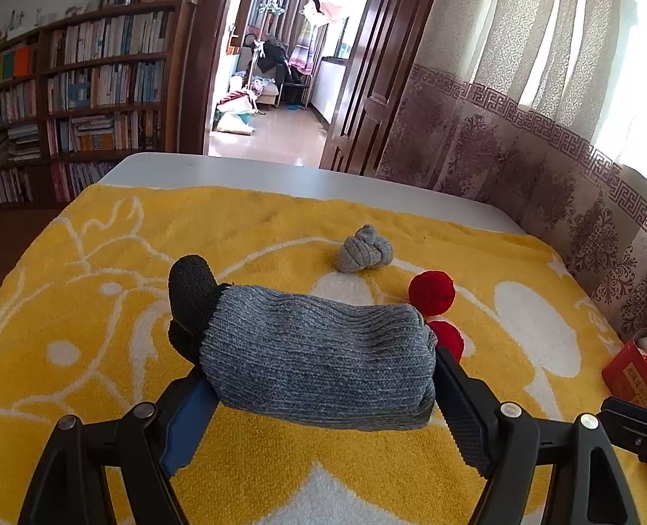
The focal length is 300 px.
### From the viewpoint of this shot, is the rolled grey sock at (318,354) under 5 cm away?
No.

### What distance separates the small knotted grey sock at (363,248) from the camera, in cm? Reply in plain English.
The distance between the lens and the small knotted grey sock at (363,248) is 26.2 cm.

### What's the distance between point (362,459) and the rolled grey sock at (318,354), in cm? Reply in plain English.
The Euclidean distance from point (362,459) to the rolled grey sock at (318,354) measures 10.3 cm.

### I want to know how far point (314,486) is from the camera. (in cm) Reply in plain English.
The estimated depth of point (314,486) from the camera is 12.4 cm.

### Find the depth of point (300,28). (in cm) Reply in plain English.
The camera sees point (300,28) at a depth of 328.3 cm.

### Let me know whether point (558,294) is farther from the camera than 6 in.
Yes.

